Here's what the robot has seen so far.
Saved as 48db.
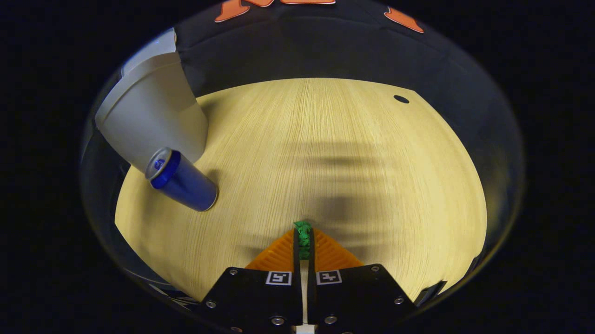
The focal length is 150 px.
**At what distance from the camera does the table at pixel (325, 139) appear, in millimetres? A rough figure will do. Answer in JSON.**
{"estimate_mm": 255}

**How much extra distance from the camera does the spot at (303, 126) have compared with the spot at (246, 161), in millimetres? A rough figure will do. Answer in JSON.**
{"estimate_mm": 40}

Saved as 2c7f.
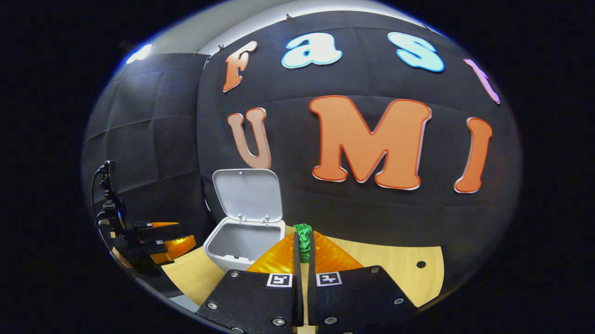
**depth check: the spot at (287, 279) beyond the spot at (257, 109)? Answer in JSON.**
{"estimate": false}

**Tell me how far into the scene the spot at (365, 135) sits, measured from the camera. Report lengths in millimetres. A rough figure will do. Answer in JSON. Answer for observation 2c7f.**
{"estimate_mm": 398}

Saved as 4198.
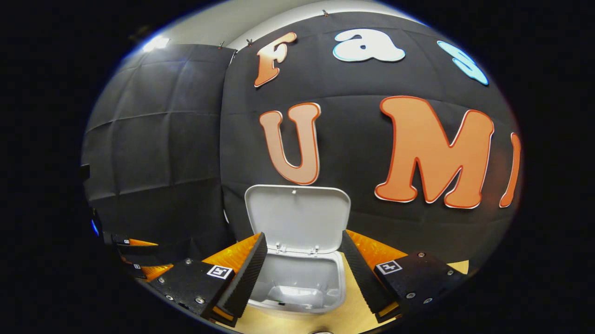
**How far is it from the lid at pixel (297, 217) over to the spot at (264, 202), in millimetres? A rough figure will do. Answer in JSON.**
{"estimate_mm": 75}

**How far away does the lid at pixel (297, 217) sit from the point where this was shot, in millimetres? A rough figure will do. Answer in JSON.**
{"estimate_mm": 285}

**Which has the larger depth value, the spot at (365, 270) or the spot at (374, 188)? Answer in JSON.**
{"estimate": "spot at (374, 188)"}

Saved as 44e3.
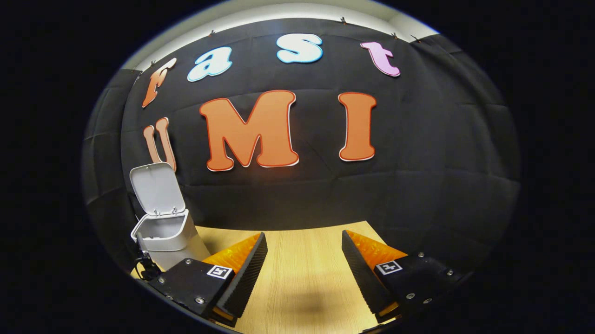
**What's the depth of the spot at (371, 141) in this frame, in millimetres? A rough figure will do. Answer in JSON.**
{"estimate_mm": 545}

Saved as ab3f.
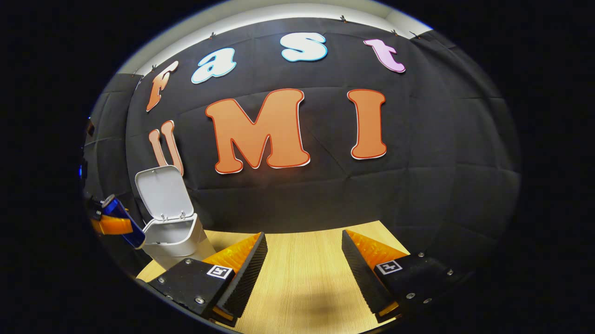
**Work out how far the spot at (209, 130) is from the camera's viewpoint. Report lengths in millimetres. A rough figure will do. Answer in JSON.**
{"estimate_mm": 490}

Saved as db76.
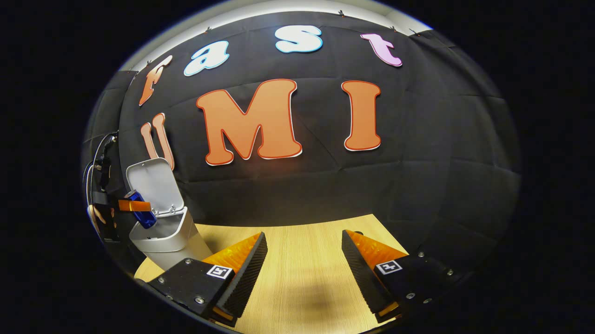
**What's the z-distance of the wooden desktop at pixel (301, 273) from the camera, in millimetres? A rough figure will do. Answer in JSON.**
{"estimate_mm": 406}

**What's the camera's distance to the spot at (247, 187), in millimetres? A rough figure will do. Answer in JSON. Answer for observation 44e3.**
{"estimate_mm": 584}

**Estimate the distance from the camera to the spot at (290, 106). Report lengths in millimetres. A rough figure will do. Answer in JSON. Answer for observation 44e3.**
{"estimate_mm": 479}

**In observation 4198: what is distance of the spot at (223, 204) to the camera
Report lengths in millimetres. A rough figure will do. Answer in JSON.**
{"estimate_mm": 881}

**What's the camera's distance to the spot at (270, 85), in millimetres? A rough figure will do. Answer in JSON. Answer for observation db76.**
{"estimate_mm": 418}

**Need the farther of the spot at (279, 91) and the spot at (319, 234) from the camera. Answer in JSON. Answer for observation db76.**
{"estimate": "spot at (319, 234)"}

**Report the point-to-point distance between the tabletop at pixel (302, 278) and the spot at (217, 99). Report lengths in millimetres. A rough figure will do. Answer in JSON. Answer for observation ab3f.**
{"estimate_mm": 808}

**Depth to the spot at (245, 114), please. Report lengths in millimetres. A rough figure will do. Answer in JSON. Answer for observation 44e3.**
{"estimate_mm": 478}

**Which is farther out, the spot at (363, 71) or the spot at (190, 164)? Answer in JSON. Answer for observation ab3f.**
{"estimate": "spot at (190, 164)"}

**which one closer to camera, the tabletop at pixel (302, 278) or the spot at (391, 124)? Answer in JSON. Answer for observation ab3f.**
{"estimate": "tabletop at pixel (302, 278)"}

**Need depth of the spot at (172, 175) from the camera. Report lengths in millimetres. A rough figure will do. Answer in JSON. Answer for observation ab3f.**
{"estimate_mm": 345}

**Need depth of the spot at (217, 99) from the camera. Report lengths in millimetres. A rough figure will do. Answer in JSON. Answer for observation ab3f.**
{"estimate_mm": 450}

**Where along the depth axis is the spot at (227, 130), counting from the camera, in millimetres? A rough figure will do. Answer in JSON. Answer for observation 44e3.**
{"estimate_mm": 491}

